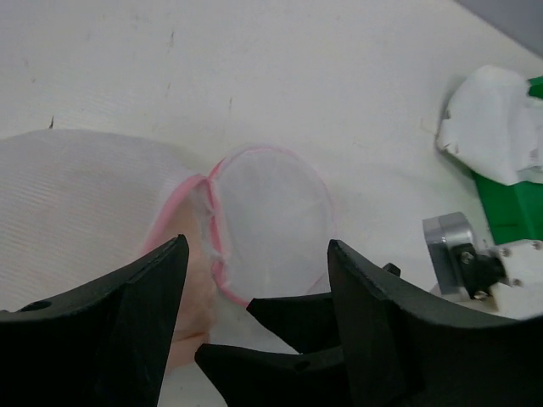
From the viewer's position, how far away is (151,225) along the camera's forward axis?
283 millimetres

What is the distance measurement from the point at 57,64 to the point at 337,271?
11.92 inches

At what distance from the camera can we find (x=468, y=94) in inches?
17.97

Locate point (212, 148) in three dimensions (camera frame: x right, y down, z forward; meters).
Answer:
(-0.058, -0.058, 0.336)

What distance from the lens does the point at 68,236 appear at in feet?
0.874

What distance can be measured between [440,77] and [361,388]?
534mm

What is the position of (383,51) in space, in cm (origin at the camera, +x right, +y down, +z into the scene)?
(15.9, -21.6, 46.1)

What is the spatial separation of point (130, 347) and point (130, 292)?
0.050ft

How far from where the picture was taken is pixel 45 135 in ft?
0.901

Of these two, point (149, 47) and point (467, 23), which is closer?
point (149, 47)

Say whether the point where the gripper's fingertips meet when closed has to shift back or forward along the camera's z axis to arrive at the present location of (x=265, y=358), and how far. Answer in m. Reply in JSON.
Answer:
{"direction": "forward", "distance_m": 0.035}

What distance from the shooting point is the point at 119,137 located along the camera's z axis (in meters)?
0.299

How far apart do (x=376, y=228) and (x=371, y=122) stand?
0.454ft

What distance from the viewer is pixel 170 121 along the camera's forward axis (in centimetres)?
32.1

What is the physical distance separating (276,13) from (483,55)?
0.398 meters

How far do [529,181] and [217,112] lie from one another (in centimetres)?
55.8

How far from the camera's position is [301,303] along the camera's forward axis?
10.08 inches

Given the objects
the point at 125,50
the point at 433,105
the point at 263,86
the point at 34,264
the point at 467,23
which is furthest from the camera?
the point at 467,23

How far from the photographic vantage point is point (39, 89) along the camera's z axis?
0.911 feet

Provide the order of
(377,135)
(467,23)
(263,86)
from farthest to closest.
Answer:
(467,23) → (377,135) → (263,86)

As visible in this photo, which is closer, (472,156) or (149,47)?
(149,47)

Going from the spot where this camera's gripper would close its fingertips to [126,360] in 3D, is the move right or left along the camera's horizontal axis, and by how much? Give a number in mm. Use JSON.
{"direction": "left", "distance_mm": 33}

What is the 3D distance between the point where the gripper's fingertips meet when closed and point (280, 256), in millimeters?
206

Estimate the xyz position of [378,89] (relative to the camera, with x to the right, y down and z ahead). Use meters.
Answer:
(0.147, -0.157, 0.446)

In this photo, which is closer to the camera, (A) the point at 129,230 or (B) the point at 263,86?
(A) the point at 129,230

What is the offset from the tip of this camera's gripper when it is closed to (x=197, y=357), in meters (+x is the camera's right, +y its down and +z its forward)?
(-0.039, 0.076, 0.054)

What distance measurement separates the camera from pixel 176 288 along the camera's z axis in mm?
133
